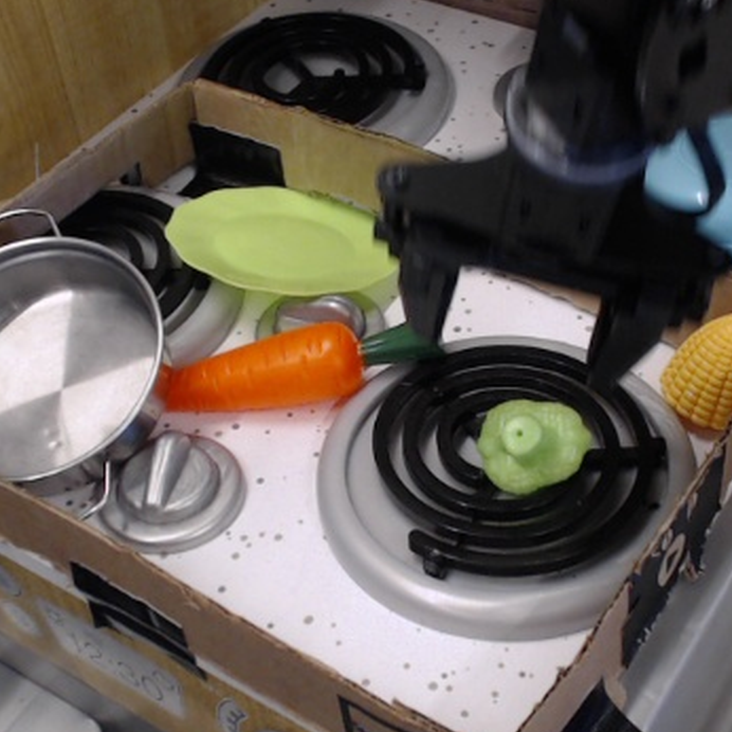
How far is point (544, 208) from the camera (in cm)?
34.1
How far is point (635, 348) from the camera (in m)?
0.38
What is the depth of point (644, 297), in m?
0.37
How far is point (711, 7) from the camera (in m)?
0.27
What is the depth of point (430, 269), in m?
0.38
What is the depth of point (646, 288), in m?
0.37
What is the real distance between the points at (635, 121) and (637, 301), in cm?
7.5
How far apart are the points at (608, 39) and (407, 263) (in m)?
0.11
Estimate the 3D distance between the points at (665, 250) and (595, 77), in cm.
8.3
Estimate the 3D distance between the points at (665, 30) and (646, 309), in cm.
11.6
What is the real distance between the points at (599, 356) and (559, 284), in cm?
2.7
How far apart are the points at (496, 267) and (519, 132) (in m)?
0.07
